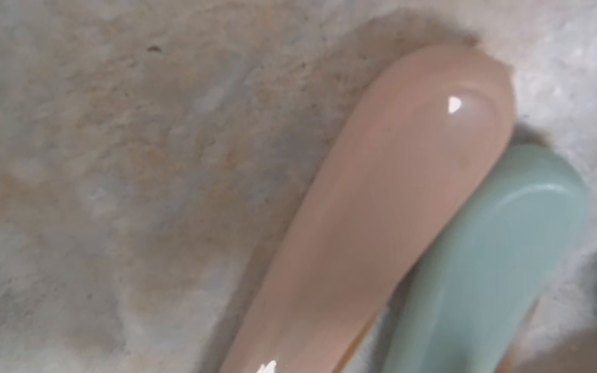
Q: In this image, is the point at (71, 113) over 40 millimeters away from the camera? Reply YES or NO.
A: YES
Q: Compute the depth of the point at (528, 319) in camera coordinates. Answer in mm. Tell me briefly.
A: Close to 105 millimeters.
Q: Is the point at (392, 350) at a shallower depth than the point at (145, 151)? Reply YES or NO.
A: NO
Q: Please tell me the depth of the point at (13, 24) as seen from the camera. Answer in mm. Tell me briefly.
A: Somewhere near 72 millimeters.
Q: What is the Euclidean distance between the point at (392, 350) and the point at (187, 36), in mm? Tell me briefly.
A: Approximately 68 millimeters.
